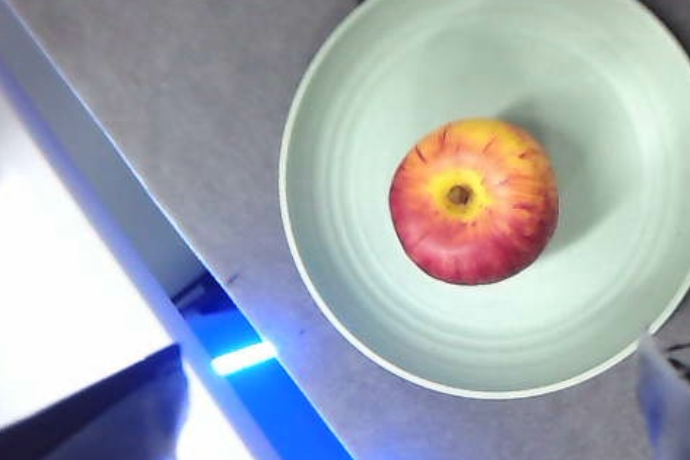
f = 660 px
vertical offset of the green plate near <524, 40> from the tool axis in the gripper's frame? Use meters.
You'd move 0.047 meters up.

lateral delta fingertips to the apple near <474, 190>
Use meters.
Probably 0.023 meters to the right.

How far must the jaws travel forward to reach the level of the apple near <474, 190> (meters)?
0.130 meters from the fingertips.

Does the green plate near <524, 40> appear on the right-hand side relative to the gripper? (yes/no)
yes

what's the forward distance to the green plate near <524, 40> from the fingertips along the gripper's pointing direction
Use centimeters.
Something like 20.1 centimeters.

